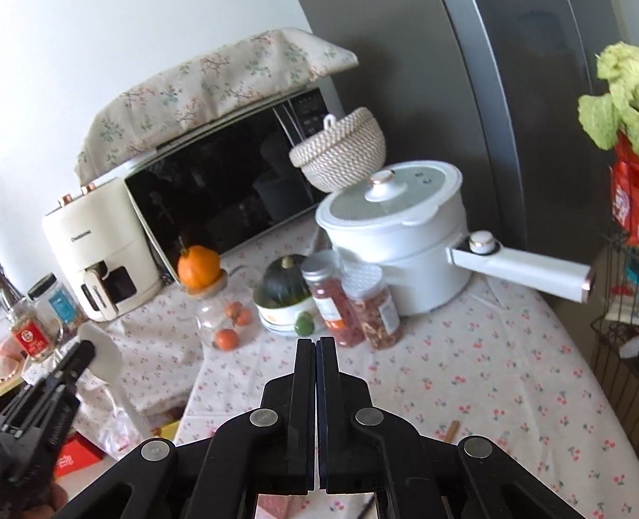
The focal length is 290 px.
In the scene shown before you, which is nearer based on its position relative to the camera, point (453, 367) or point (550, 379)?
point (550, 379)

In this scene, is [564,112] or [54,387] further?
[564,112]

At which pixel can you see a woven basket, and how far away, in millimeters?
[342,150], 544 millimeters

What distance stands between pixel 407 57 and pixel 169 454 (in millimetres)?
782

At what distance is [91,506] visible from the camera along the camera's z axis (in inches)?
1.71

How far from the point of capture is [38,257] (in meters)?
0.79

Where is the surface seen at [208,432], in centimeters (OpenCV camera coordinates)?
(-17.0, 26.7, 46.4)

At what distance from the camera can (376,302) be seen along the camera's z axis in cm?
46.2

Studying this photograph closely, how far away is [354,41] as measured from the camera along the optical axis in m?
0.76

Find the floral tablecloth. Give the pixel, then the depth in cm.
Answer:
(477,383), 38.4 cm

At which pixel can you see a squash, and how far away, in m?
[286,299], 0.579 m

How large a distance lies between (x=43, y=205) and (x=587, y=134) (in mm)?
1514

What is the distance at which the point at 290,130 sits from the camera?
2.206 ft

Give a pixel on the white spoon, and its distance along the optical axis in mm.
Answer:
[104,360], 252 mm

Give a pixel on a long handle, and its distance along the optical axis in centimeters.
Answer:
(535, 270), 36.2 centimeters

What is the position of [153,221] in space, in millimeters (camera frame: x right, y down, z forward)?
(-334, -75, 635)

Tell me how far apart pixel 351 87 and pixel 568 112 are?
59.7cm

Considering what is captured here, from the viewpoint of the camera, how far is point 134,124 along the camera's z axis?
0.54 metres

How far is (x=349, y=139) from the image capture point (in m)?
0.54

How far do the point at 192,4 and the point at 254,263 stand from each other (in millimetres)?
792

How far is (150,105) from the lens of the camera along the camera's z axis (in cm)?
54.5

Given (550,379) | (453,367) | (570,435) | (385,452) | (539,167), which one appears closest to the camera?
(385,452)

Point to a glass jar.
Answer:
(212, 319)
